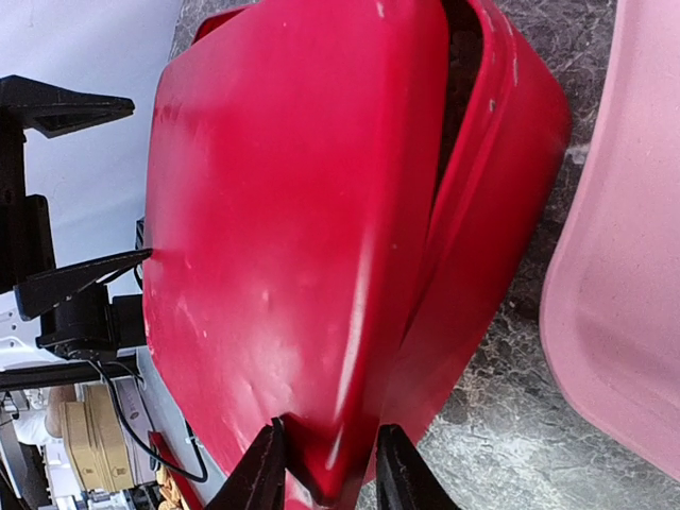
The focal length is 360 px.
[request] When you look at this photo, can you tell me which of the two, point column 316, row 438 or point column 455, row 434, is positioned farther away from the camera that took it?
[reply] point column 455, row 434
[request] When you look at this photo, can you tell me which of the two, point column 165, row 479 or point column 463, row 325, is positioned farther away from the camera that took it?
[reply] point column 165, row 479
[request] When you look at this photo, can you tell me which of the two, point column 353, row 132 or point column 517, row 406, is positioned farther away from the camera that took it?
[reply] point column 517, row 406
